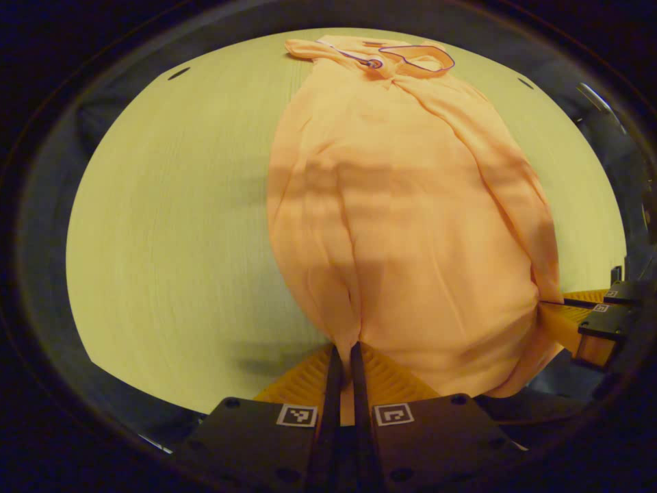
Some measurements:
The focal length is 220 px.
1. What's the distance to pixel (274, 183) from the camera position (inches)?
about 5.7 inches
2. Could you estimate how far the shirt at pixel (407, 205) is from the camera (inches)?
about 5.5 inches
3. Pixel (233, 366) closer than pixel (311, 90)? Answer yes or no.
yes
